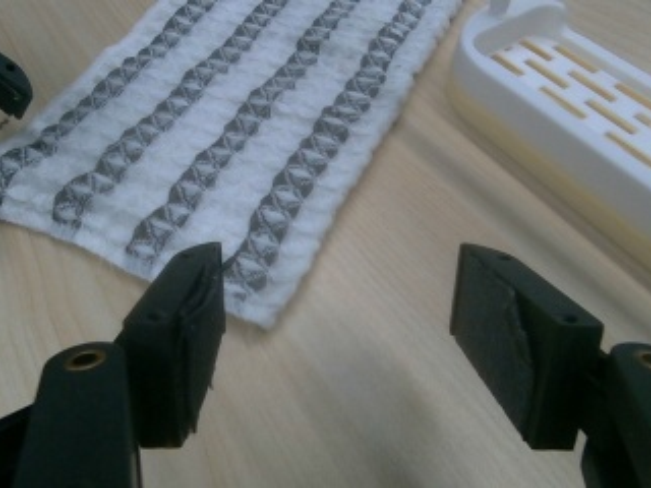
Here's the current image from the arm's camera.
**Question:** Estimate depth: the towel at 214,131. Answer in centimetres.
**Answer:** 17.8 cm

**Question:** ok so the spot at 491,269 and the spot at 407,348, which one is further away from the camera in this shot
**Answer:** The spot at 407,348

**Question:** For this image, determine the depth of the spot at 121,291. Answer in centimetres.
**Answer:** 14.4 cm

**Question:** In this photo, does the spot at 273,127 lie less than 9.8 cm from the point the shot was taken from? (yes/no)
**Answer:** No

**Question:** Which of the spot at 464,129 and the spot at 312,267 is at the front, depth-wise?
**Answer:** The spot at 312,267

